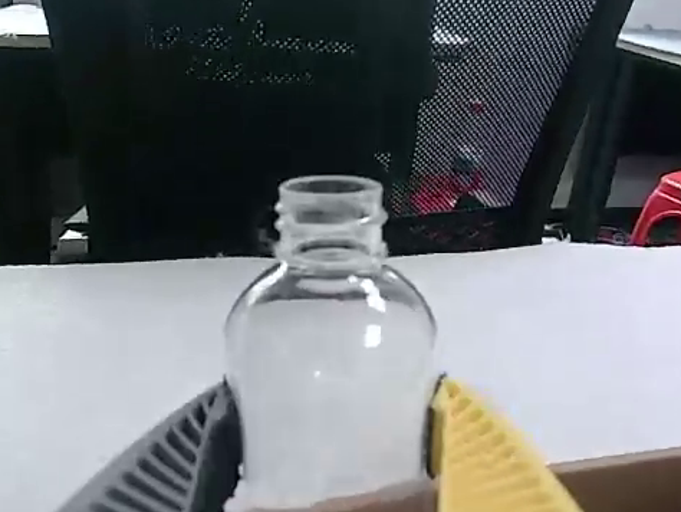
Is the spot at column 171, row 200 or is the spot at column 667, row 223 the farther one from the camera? spot at column 667, row 223
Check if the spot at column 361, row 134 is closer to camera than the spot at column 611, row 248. No.
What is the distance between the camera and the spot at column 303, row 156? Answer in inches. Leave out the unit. 21.8
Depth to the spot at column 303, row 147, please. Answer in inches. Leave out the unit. 21.6
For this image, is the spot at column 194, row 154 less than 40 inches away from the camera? Yes.
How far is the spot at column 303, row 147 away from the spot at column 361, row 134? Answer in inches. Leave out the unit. 2.0
